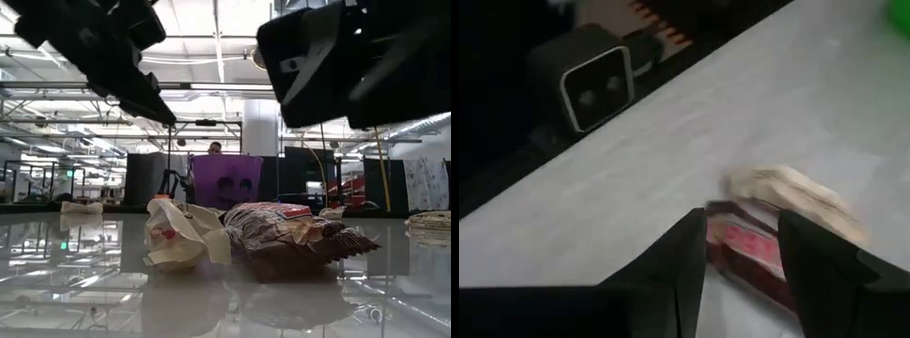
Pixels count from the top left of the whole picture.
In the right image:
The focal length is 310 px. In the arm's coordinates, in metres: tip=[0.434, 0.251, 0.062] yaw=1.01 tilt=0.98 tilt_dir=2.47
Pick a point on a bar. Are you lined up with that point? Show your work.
Bar: at (742, 253)
Spot straight below the gripper: (722, 258)
Gap right in the picture ~ 0.008 m
Gap up in the picture ~ 0.002 m
Picture right, in the arm's axes = (cos(yaw), sin(yaw)) = (cos(1.01), sin(1.01)) = (0.532, 0.847)
Picture up, in the arm's axes = (-sin(yaw), cos(yaw)) = (-0.847, 0.532)
Move = gap right * picture right + gap up * picture up = 0.008 * (0.532, 0.847) + 0.002 * (-0.847, 0.532) = (0.003, 0.008) m
Goal = tip + move = (0.434, 0.251) + (0.003, 0.008) = (0.437, 0.259) m
Length of the move = sqrt(0.003**2 + 0.008**2) = 0.009 m
Lined up (within 0.02 m)? 0.009 < 0.02, so yes
